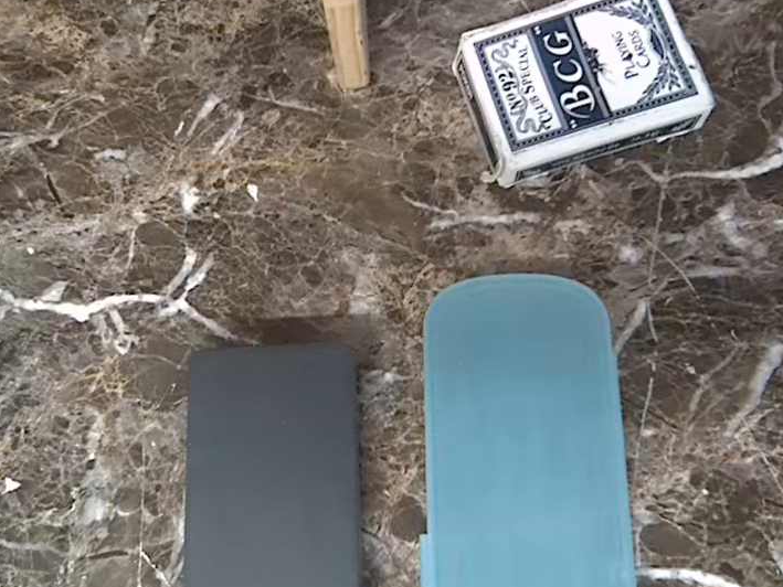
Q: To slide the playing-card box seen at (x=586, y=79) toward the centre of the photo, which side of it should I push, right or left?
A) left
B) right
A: B) right
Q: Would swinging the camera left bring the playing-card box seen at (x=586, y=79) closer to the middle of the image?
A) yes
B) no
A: B) no
